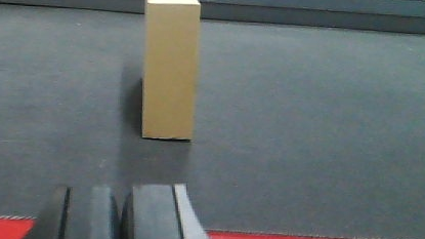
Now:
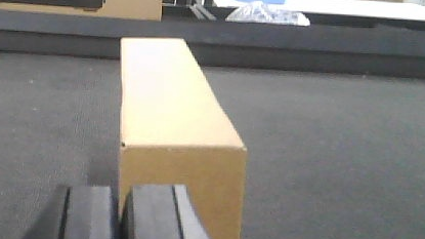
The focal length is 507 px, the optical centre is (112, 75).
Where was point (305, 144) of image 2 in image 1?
[296, 83]
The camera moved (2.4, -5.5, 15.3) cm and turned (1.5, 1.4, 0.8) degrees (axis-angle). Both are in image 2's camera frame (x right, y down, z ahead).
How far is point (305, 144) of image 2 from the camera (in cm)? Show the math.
Same point in image 1: (296, 83)
Lens distortion: small
Without the rotation = (296, 83) rotated by (-1.5, -1.4, -0.8) degrees = (282, 94)
Parallax in y = 94 - 144 = -50 px
Pixels from centre = 94 - 75 = 19 px
Depth = (focal length * move down - pixels from centre * move ahead) / parallax = (507 * (-5.5) - 19 * 15.3) / (-50) = (-2788.5 - 290.7) / (-50) = -3079.2 / (-50) = 61.6 cm
